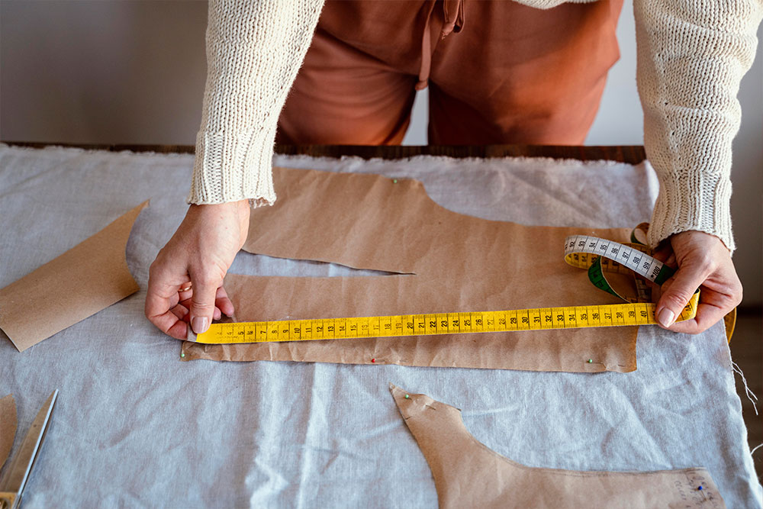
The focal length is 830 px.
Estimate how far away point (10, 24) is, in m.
1.007
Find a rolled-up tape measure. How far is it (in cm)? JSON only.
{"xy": [489, 320], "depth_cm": 68.9}
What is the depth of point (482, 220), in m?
0.788
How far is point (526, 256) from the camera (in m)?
0.752
